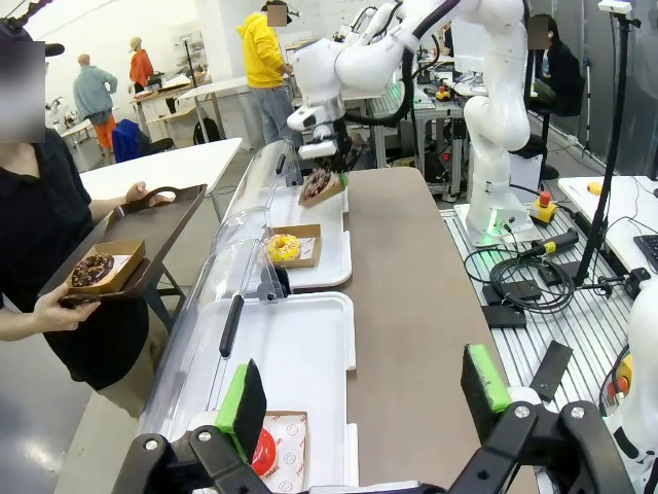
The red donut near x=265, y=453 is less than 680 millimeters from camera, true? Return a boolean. True
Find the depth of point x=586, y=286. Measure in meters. 0.748
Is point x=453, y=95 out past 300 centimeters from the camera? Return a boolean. False
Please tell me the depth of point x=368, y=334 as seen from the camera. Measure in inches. 25.5
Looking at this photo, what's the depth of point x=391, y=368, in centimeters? 58.4
